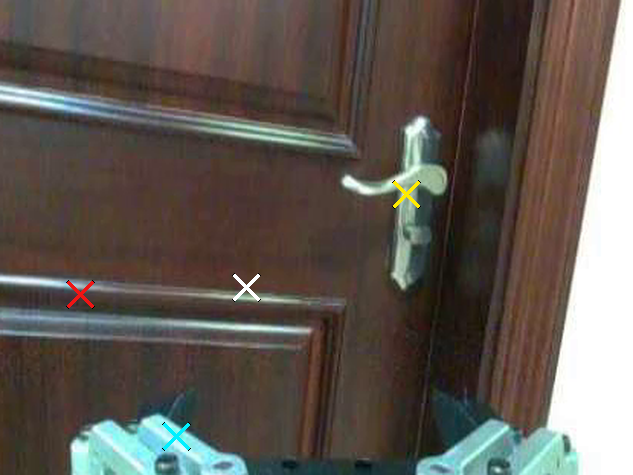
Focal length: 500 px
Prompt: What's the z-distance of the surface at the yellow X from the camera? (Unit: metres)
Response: About 0.569 metres

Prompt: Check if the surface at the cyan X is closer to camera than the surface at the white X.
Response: Yes

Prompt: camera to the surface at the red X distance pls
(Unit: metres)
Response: About 0.501 metres

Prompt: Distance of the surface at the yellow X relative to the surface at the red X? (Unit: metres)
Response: About 0.362 metres

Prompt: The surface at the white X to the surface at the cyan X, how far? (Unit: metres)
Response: About 0.395 metres

